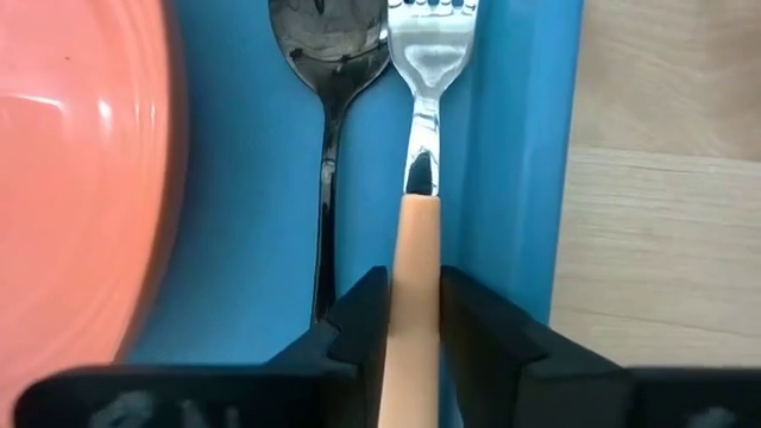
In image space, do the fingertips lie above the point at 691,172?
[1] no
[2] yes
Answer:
[1]
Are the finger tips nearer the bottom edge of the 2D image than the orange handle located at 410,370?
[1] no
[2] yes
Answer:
[1]
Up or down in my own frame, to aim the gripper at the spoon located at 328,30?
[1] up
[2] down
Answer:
[1]
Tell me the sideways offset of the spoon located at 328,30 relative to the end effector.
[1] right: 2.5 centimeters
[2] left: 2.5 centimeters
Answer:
[2]
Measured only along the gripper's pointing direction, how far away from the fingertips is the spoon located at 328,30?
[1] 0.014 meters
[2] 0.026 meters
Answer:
[2]
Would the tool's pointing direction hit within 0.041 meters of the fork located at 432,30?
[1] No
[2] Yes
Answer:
[1]
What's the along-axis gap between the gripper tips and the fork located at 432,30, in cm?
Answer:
1.1 centimeters
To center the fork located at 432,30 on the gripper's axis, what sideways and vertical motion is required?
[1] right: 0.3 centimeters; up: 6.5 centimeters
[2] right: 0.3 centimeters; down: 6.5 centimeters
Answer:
[1]
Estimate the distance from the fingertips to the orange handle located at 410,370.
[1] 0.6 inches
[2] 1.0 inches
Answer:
[2]
